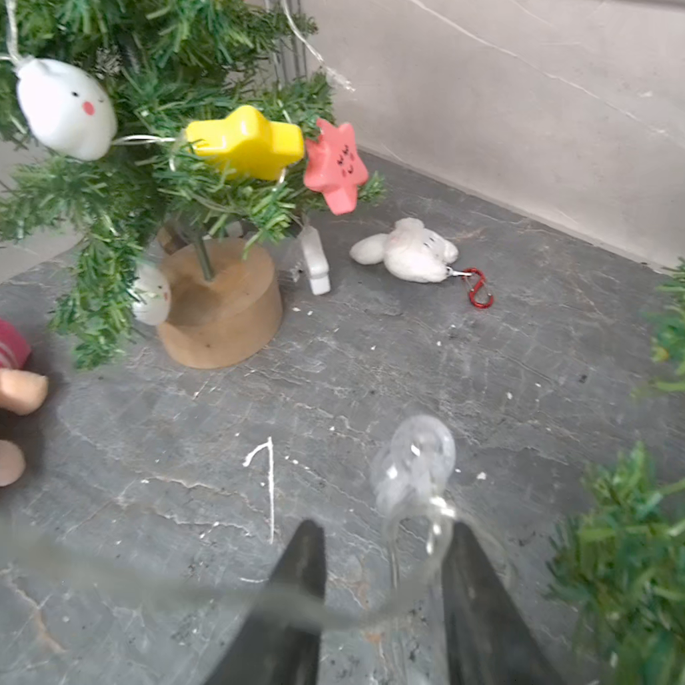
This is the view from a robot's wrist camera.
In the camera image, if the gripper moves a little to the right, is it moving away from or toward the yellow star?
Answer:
away from
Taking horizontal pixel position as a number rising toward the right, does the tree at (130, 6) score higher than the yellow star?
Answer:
no
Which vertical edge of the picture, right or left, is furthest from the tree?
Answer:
right
